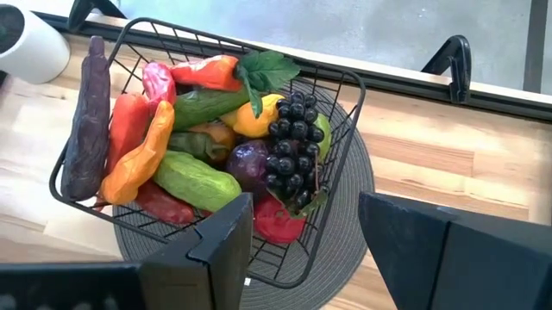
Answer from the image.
If the photo is cropped starting at the upper edge, would the dark purple eggplant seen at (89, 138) be removed before the red pepper seen at (208, 72)?
=> no
If a vertical line is drawn on the image halfway between the red pepper seen at (208, 72) and the dark purple eggplant, is the red pepper seen at (208, 72) to its right or left?
=> right
If a tool sweeps the cucumber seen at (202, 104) leftward in the camera image, does the cucumber get closer to the dark purple eggplant?
=> yes
